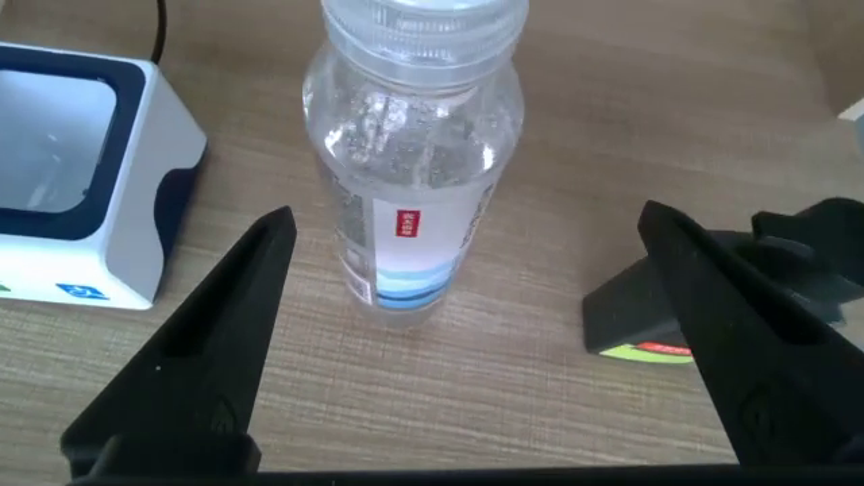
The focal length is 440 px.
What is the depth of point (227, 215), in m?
0.256
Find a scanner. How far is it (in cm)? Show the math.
Location: (128, 250)
Opposite edges: (86, 304), (106, 57)
Size in the image = √((106 − 86)² + (304 − 57)²) = 248 px
Physical size ≈ 11.9 cm
Distance = focal length × physical size / size in the image = 440 × 11.9 / 248 = 21.1 cm
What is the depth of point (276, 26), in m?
0.314
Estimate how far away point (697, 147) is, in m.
0.320
